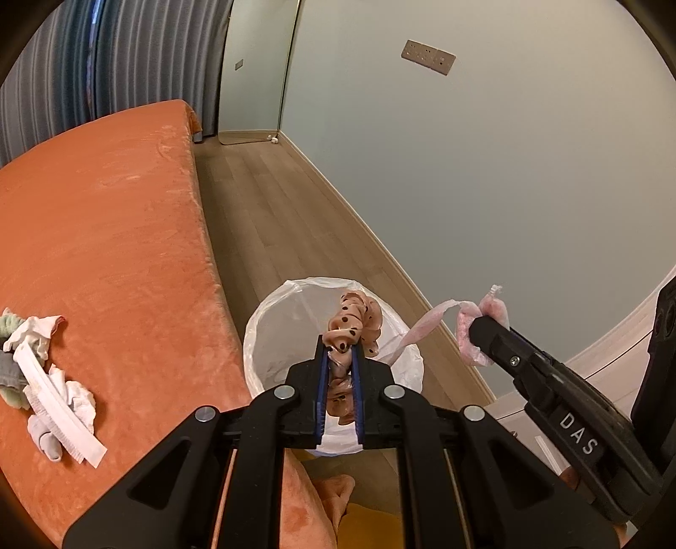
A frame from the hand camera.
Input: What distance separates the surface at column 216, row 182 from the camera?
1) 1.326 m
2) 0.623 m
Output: 1
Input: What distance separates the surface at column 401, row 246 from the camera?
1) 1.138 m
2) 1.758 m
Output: 1
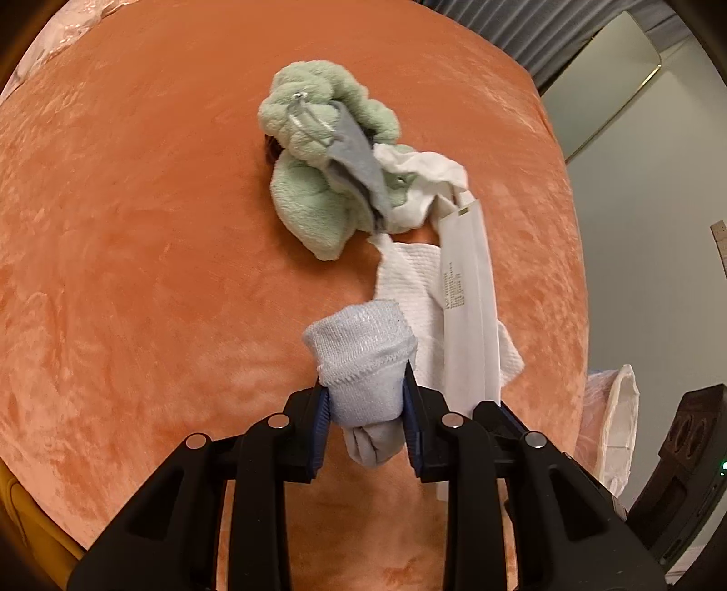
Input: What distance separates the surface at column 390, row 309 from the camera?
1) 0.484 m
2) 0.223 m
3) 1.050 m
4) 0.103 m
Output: 4
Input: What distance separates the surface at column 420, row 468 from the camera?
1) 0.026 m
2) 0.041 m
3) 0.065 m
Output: 3
